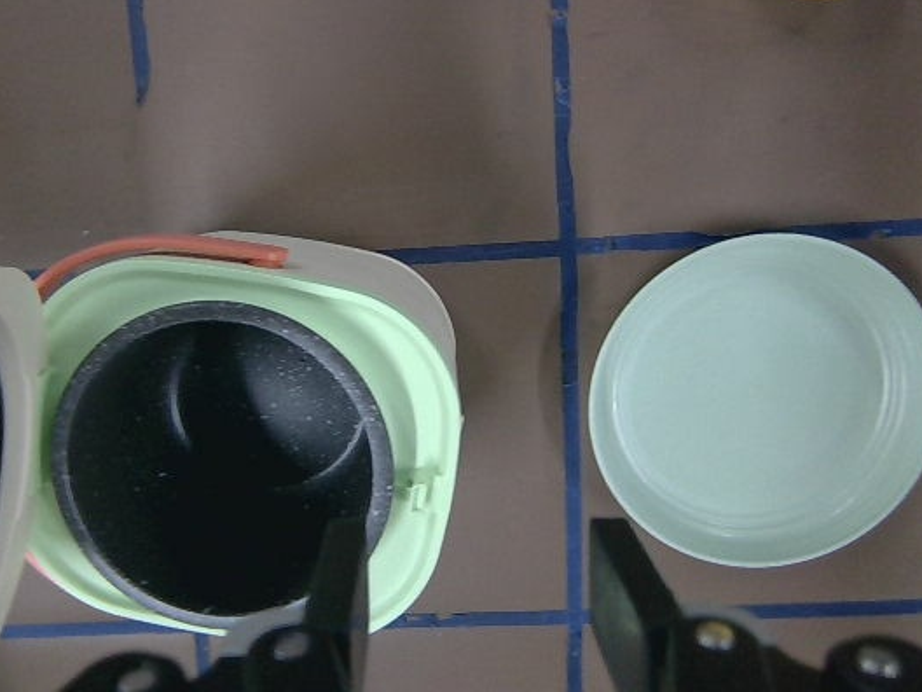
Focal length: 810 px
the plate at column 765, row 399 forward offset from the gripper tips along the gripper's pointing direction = 0.31 meters
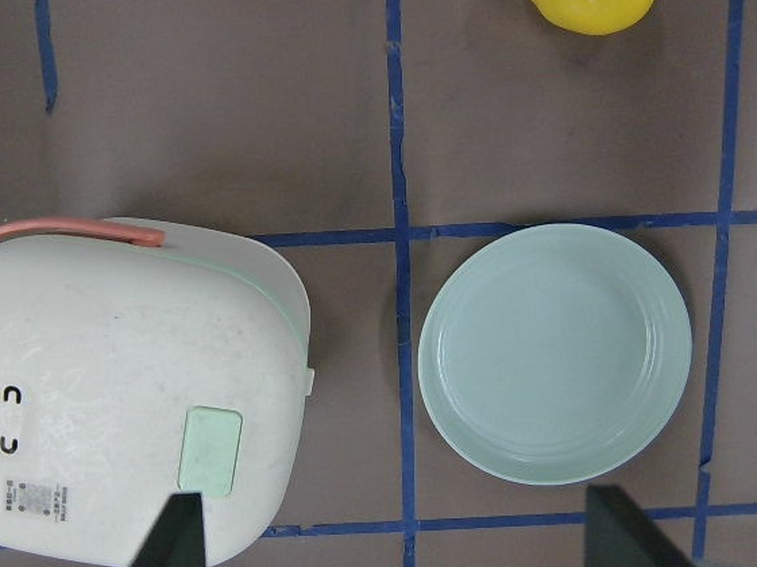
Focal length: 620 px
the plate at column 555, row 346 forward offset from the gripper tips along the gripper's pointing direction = 0.31 meters
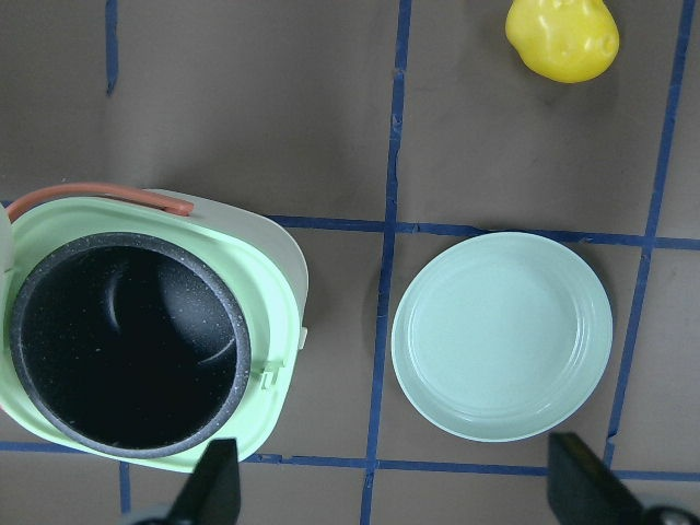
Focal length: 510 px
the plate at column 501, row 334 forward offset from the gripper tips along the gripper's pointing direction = 0.31 meters
